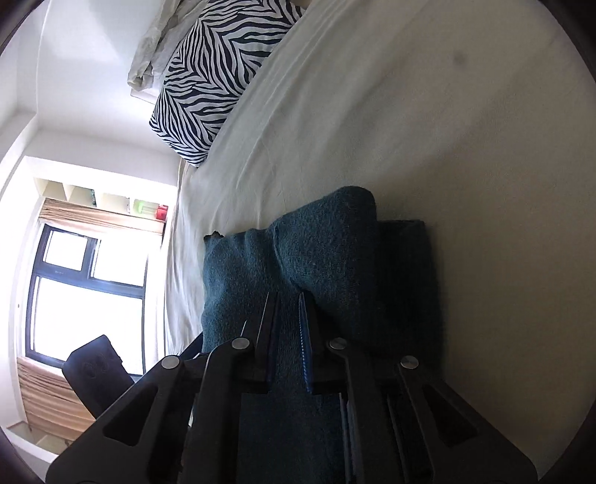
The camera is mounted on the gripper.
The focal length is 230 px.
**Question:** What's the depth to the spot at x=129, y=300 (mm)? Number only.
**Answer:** 2422

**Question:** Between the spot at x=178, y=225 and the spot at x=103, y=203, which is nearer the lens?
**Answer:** spot at x=178, y=225

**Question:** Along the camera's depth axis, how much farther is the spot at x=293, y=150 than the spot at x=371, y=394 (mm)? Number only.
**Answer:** 158

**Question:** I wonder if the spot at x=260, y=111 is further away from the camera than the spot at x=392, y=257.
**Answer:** Yes.

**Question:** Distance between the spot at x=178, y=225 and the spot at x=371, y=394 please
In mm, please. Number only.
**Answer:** 844

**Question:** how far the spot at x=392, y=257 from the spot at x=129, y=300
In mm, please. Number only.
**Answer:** 3317

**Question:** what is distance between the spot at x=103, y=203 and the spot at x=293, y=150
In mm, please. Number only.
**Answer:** 3270

